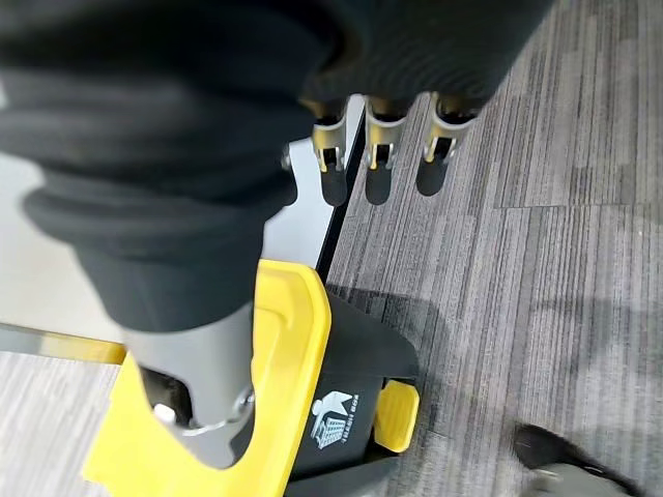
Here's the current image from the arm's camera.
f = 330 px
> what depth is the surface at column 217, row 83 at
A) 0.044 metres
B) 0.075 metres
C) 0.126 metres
A)
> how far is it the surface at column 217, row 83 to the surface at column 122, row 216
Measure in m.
0.025 metres.
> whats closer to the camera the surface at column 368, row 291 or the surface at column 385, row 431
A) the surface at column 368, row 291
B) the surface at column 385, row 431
B)
